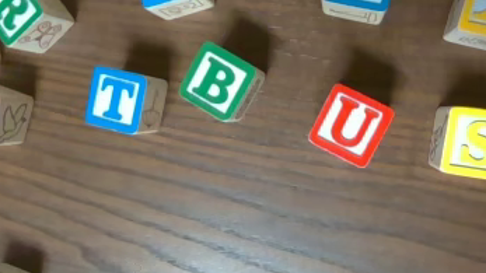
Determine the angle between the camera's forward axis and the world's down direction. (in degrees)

12°

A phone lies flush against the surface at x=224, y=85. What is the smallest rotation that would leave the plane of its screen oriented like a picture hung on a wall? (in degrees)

89°

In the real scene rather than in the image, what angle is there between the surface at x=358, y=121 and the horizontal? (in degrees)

0°

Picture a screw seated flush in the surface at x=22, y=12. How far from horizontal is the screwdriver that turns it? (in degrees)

90°

